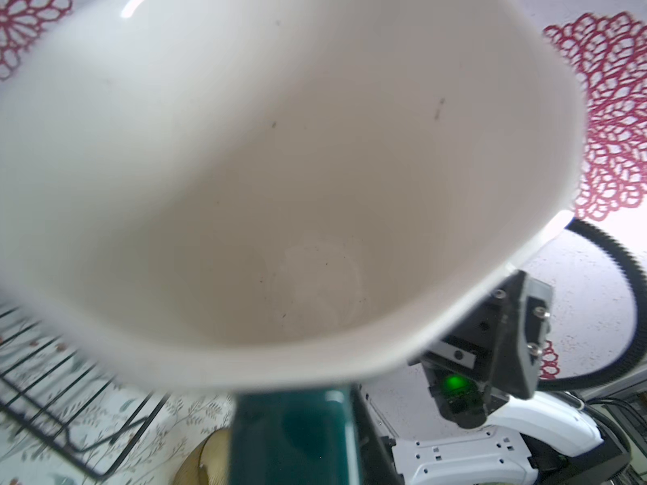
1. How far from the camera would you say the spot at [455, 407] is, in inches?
10.8
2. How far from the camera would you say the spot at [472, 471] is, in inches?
15.7
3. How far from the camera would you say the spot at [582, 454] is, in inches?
14.2
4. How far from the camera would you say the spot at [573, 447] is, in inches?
14.1
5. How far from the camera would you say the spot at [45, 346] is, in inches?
12.6
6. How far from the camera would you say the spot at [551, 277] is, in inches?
23.6
